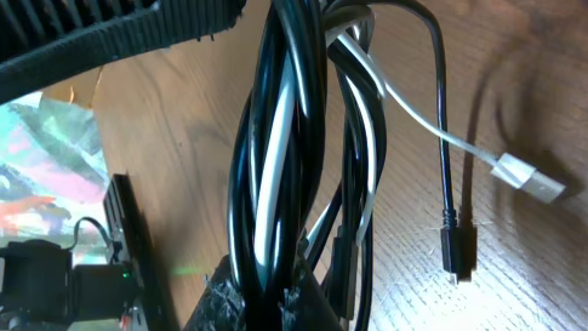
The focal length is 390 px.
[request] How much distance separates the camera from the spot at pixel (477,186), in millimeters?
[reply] 205 millimeters
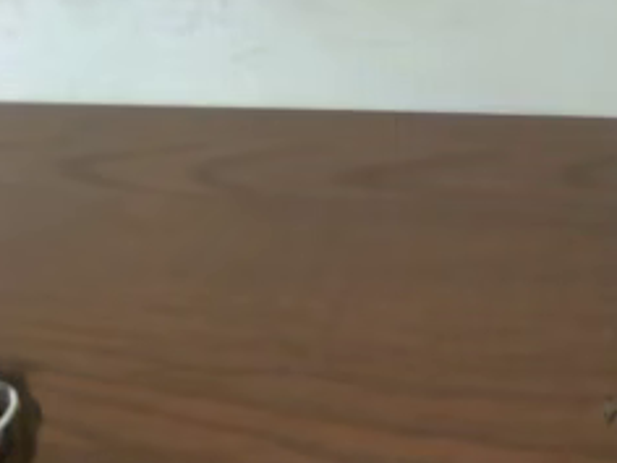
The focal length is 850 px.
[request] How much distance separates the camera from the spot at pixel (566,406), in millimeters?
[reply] 342 millimeters
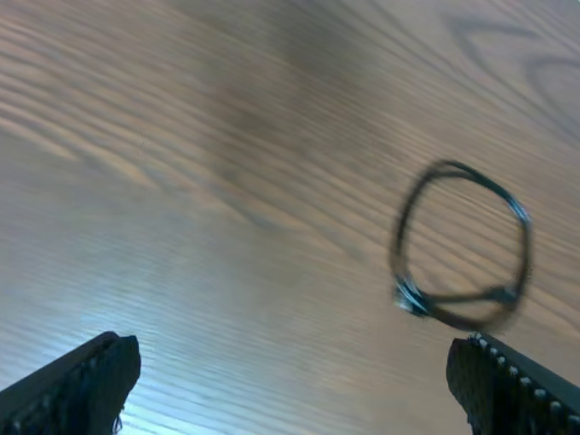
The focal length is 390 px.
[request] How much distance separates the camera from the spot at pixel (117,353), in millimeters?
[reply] 90 millimeters
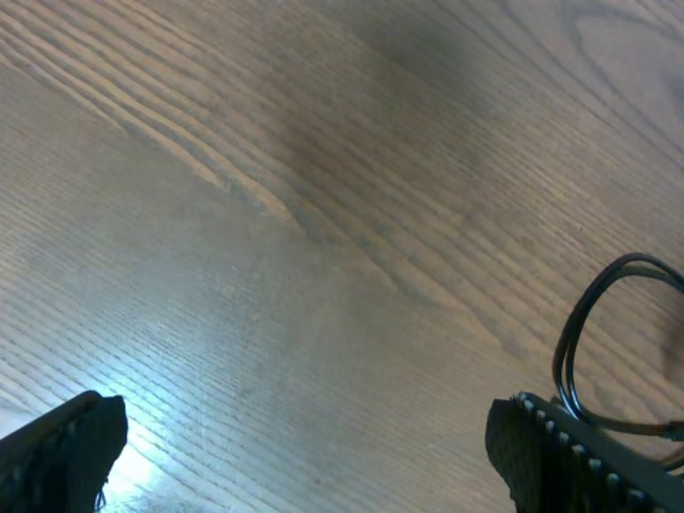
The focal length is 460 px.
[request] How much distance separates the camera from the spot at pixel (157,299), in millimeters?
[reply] 291 millimeters
